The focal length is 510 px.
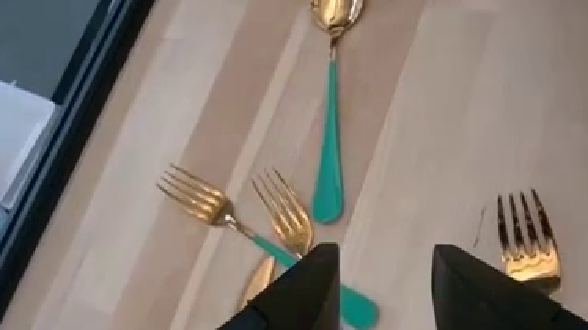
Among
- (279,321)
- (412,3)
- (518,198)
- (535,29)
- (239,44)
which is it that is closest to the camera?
(279,321)

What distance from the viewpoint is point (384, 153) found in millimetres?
314

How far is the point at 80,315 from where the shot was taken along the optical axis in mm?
361

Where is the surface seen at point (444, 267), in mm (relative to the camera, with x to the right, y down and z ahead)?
(28, 19, 91)

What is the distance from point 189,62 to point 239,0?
2.50 inches

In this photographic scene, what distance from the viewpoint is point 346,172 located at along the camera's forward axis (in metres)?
0.32

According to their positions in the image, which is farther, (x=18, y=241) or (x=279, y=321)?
(x=18, y=241)

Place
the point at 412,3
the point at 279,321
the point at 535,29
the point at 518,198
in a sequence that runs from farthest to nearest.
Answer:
1. the point at 412,3
2. the point at 535,29
3. the point at 518,198
4. the point at 279,321

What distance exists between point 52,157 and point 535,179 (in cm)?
35.3

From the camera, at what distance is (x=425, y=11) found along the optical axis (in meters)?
0.34

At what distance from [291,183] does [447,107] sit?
10.9 centimetres

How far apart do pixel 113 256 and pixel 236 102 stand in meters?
0.14

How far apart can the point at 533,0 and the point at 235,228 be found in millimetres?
240

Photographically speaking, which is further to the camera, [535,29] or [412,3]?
[412,3]

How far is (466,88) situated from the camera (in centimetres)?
30.9

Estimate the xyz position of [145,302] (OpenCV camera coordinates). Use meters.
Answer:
(-0.099, 0.092, 0.344)

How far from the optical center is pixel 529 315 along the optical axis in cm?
6.9

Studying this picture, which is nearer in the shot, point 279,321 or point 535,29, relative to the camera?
point 279,321

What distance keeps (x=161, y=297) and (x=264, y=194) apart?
98 millimetres

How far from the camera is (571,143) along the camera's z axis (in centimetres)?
27.1

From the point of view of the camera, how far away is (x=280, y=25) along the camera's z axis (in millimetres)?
387

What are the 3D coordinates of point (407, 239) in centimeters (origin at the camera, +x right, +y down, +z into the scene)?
(6.6, 4.3, 28.8)

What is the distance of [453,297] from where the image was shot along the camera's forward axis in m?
0.09
